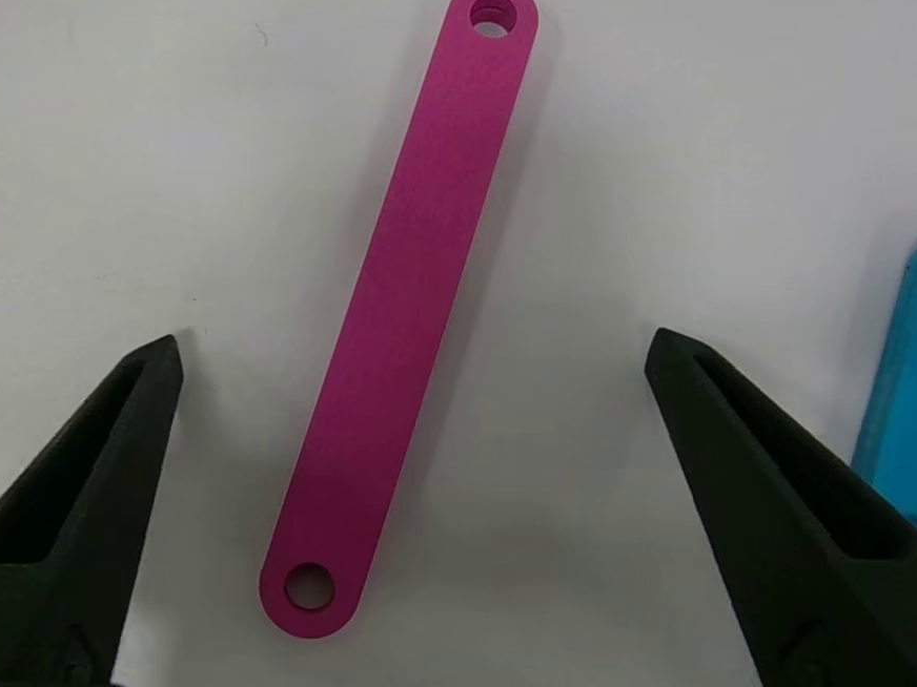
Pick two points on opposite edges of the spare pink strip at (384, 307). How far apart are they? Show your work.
Actual size ~ 1.8 cm
Endpoints: (351, 297), (446, 327)
Apparent size = sqrt((446 - 351)**2 + (327 - 297)**2) = 100 px
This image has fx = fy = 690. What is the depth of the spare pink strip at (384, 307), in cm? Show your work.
Depth = focal length * actual size / apparent size = 690 * 1.8 / 100 = 12.4 cm
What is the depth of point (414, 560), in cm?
12.6
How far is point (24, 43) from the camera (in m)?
0.142
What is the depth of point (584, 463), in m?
0.127
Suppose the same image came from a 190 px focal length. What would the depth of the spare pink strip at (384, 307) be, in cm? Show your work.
Depth = focal length * actual size / apparent size = 190 * 1.8 / 100 = 3.4 cm
